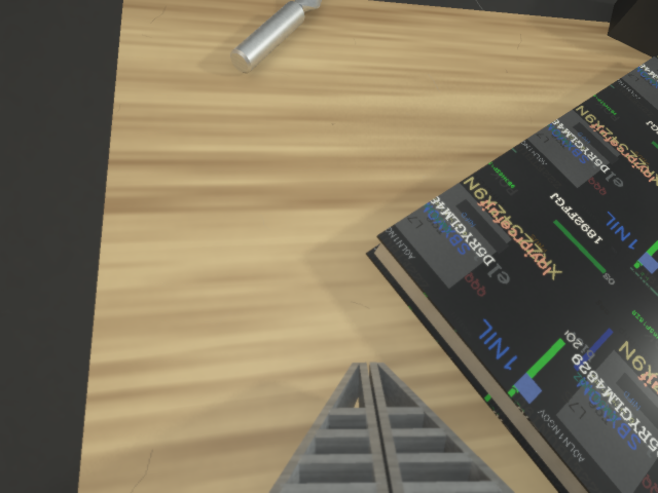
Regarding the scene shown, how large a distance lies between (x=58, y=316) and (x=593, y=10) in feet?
0.88

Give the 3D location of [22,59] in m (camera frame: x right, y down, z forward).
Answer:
(-0.100, -0.061, 0.141)

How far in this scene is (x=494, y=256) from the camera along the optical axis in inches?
4.99

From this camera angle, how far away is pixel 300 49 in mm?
167

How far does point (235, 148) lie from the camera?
0.14m

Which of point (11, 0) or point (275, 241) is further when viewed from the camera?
point (11, 0)

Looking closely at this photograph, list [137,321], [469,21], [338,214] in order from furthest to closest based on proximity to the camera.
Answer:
[469,21], [338,214], [137,321]

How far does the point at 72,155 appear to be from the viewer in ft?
0.42

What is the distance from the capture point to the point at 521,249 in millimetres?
130

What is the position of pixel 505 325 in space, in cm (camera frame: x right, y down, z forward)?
(4.8, 2.1, 11.8)

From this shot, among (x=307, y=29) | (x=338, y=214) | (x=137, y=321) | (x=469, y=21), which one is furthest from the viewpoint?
(x=469, y=21)

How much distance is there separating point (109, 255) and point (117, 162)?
0.03 metres

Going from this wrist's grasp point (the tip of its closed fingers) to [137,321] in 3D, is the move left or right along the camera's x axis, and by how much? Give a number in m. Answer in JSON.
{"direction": "left", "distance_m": 0.059}

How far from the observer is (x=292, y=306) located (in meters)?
0.12

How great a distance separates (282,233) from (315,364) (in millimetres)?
40

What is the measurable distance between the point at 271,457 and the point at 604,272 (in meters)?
0.11

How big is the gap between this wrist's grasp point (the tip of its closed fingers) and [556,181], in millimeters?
94

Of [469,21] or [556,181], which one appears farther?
[469,21]

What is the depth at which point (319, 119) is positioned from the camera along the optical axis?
153mm

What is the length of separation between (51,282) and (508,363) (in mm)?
121

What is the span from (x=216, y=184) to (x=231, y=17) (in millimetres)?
77

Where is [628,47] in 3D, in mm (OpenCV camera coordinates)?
(146, -97, 210)

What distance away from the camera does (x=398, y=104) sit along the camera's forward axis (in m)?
0.16

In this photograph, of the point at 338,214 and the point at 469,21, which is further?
the point at 469,21

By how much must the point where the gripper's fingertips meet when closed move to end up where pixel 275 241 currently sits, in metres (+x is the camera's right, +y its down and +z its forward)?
(-0.026, -0.035, 0.022)

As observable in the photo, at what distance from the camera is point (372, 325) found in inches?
4.89
